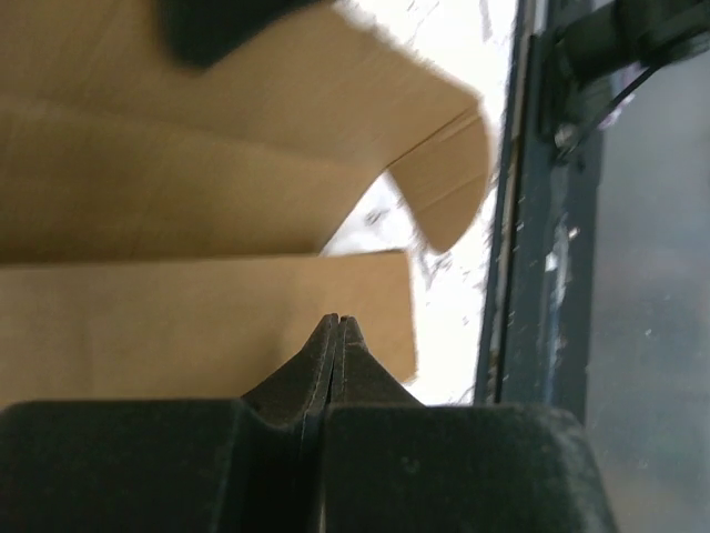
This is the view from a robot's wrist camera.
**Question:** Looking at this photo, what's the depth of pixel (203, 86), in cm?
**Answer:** Roughly 12.8 centimeters.

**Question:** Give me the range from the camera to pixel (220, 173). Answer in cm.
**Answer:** Roughly 16.9 centimeters.

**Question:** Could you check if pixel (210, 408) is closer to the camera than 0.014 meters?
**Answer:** No.

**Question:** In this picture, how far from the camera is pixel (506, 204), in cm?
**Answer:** Roughly 40.0 centimeters.

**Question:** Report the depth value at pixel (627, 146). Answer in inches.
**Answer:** Roughly 20.4 inches.

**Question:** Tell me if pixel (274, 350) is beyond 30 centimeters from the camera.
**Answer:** No.

